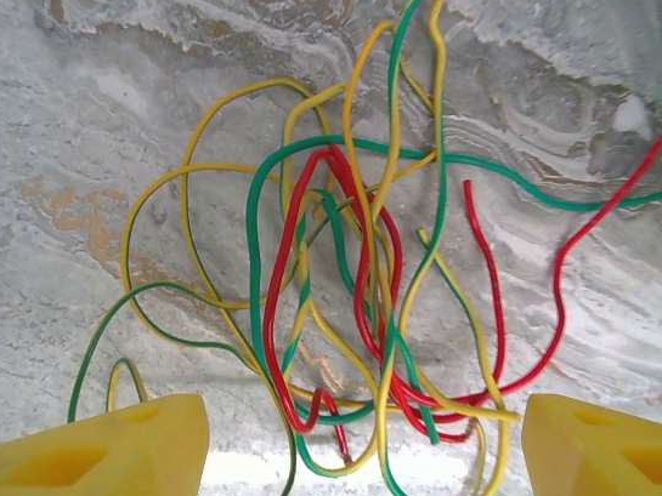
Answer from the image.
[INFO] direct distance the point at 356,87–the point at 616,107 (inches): 5
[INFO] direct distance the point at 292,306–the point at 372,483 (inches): 3
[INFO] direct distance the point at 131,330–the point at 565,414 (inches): 5
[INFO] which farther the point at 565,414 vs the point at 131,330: point at 131,330
